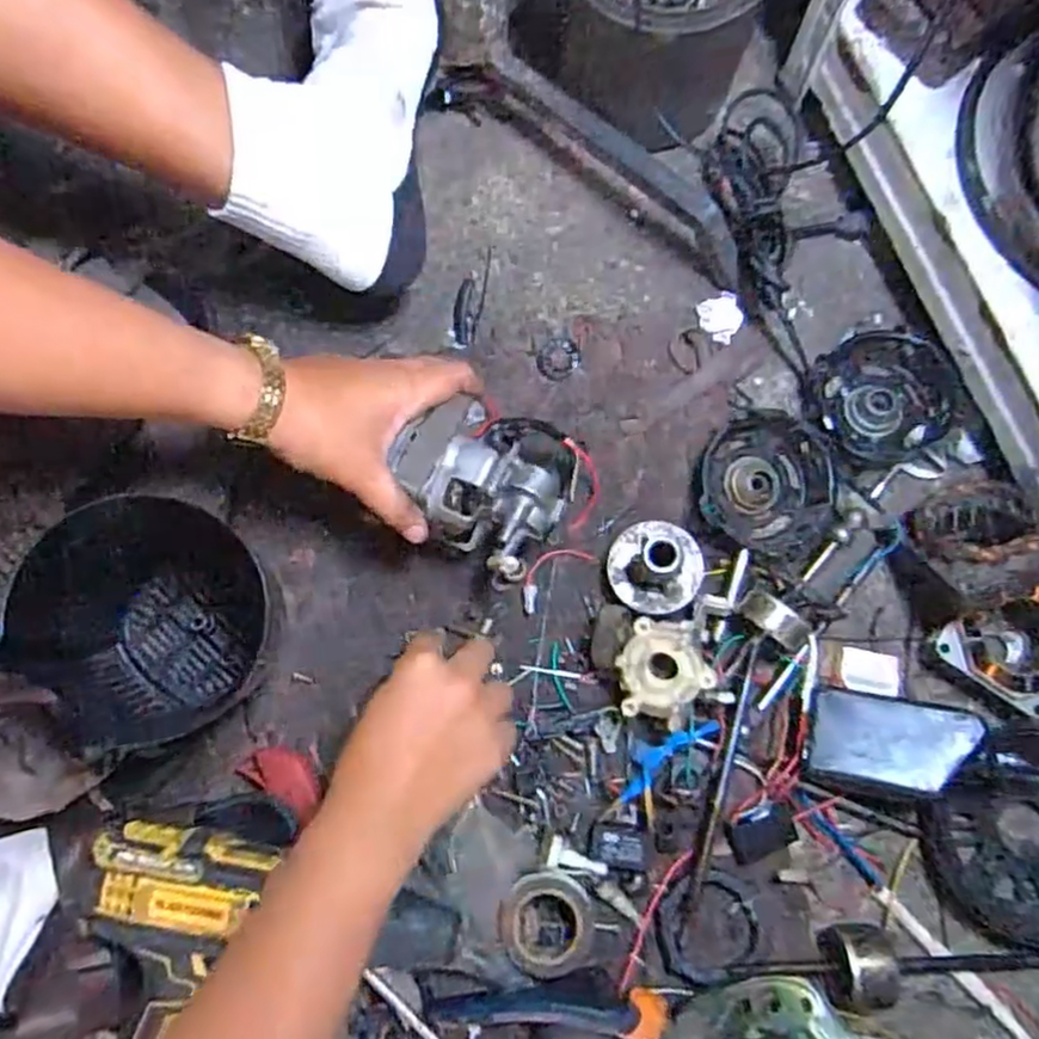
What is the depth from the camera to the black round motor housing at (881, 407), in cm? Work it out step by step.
Edges: (804, 398), (958, 398)
Actual size across the line of sight: about 10.2 cm
Size in the image = 958 - 804 = 154 px
Focal length: about 790 px
Depth = focal length * actual size / size in the image = 790 * 10.2 / 154 = 52.3 cm
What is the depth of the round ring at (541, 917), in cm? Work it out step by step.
Edges: (547, 870), (547, 979)
Actual size across the line of sight: about 6.3 cm
Size in the image = 979 - 870 = 109 px
Depth = focal length * actual size / size in the image = 790 * 6.3 / 109 = 45.7 cm
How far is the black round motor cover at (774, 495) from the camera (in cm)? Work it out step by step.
Edges: (772, 410), (772, 561)
Actual size across the line of sight: about 9.6 cm
Size in the image = 561 - 410 = 151 px
Depth = focal length * actual size / size in the image = 790 * 9.6 / 151 = 50.2 cm
